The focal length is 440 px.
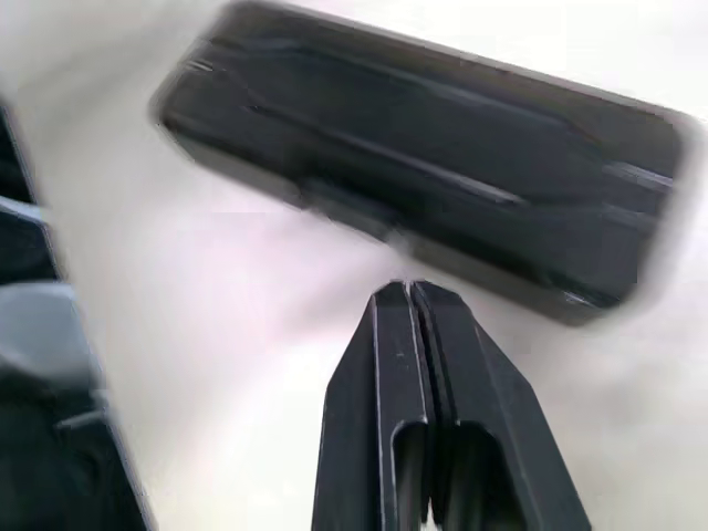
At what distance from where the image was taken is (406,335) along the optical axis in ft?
0.228

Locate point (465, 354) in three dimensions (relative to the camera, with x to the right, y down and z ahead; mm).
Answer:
(18, 14, 66)

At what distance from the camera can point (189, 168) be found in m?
0.179

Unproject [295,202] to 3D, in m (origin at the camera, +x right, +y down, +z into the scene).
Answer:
(-0.019, -0.023, 0.160)

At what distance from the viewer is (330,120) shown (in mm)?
145

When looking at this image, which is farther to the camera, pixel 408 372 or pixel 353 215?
pixel 353 215

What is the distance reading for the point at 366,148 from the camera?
139mm

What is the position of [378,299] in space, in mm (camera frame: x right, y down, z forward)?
(6, 6, 79)

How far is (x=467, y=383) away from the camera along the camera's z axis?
0.062m

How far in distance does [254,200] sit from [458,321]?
11.4 cm

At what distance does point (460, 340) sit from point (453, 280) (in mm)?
75

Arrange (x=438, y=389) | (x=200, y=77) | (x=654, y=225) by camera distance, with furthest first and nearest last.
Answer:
1. (x=200, y=77)
2. (x=654, y=225)
3. (x=438, y=389)

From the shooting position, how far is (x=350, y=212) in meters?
0.142

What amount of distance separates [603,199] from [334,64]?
0.096 m

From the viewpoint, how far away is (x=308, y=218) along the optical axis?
16.0cm

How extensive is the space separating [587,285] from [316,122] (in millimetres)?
97

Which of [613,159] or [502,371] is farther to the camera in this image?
[613,159]

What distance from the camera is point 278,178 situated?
0.150 m

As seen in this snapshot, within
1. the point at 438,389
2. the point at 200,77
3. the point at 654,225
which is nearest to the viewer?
the point at 438,389

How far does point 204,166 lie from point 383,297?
12.6 centimetres

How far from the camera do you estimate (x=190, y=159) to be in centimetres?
17.9

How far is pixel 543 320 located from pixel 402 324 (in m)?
0.077
